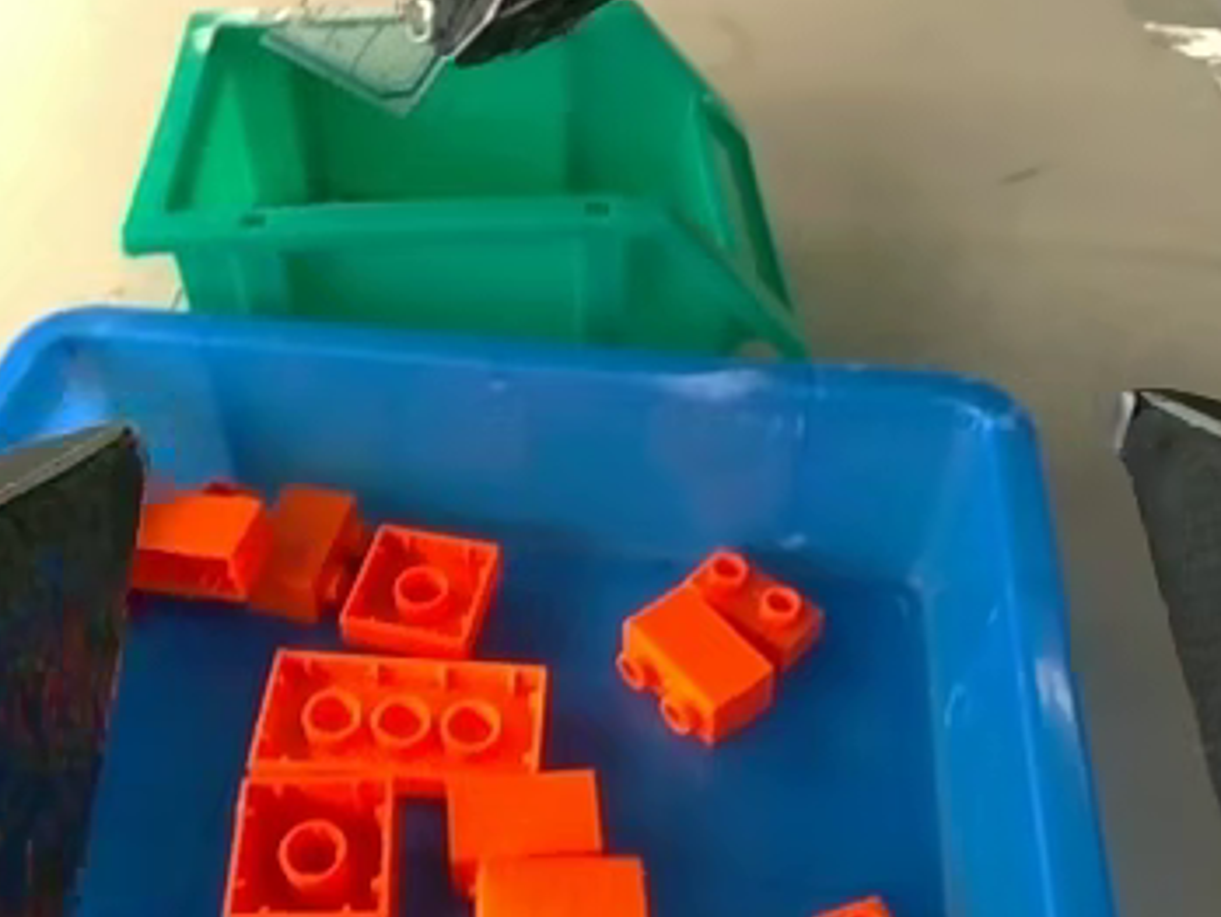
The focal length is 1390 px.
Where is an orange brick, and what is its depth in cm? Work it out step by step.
Pixel: (505, 813)
Opposite edges: (448, 833), (598, 827)
Size in the image = √((598 − 448)² + (833 − 827)²) = 150 px
Actual size ≈ 2.9 cm
Depth = focal length × actual size / size in the image = 1390 × 2.9 / 150 = 26.9 cm
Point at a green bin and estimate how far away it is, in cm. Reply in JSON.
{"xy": [523, 236], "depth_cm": 31.4}
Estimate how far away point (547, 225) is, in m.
0.310
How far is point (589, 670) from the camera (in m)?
0.308
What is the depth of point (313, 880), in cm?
25.6
